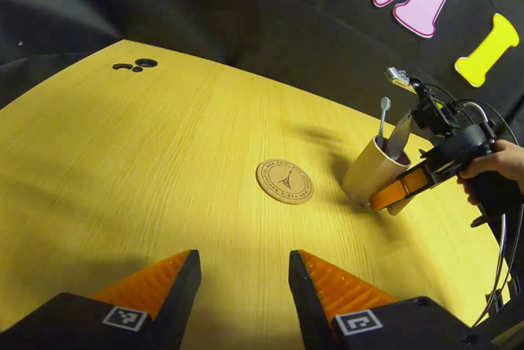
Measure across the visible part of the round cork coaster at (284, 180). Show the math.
Real span ≈ 9.6 cm
Opposite edges: (256, 167), (313, 196)
Span in pixels = √((313 − 256)² + (196 − 167)²) = 64 px
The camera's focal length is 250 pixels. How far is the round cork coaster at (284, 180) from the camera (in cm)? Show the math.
Distance = focal length × real span / span in pixels = 250 × 9.6 / 64 = 37.5 cm
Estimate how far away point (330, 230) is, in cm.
31.3
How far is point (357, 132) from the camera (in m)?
0.618
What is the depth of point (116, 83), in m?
0.409
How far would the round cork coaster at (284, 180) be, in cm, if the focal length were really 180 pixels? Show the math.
Distance = focal length × real span / span in pixels = 180 × 9.6 / 64 = 27.0 cm
